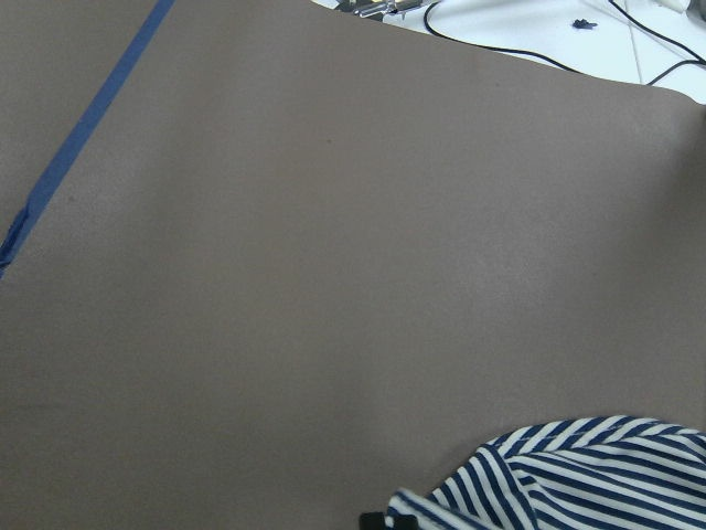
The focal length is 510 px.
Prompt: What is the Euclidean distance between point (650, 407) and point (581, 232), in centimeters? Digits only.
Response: 9.6

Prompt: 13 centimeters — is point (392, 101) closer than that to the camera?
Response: No

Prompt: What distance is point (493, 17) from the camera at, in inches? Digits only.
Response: 21.9

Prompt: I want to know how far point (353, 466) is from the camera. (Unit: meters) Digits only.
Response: 0.199

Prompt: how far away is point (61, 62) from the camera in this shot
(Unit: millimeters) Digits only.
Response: 280

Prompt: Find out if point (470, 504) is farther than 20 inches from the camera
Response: No

